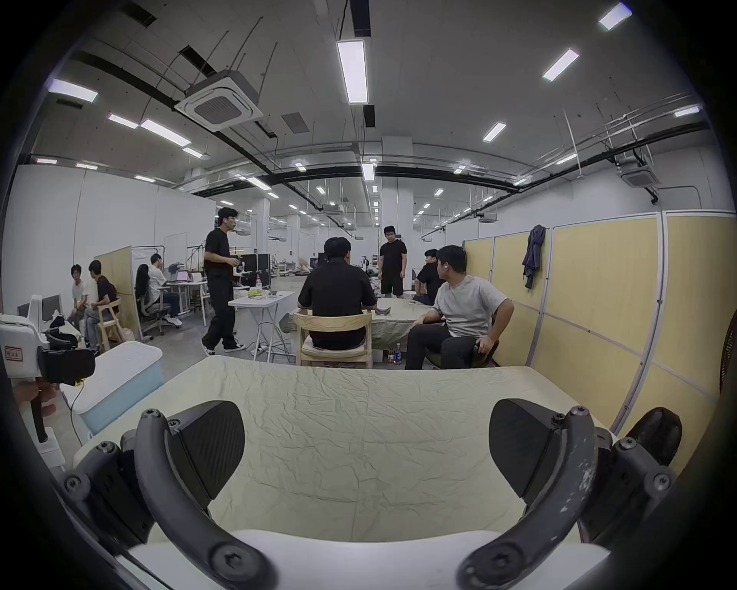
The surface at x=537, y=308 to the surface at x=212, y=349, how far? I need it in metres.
about 3.26m

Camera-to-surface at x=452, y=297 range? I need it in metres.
about 1.49m

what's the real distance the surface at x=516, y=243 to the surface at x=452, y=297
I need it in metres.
about 1.01m

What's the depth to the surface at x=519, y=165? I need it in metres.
about 6.06m

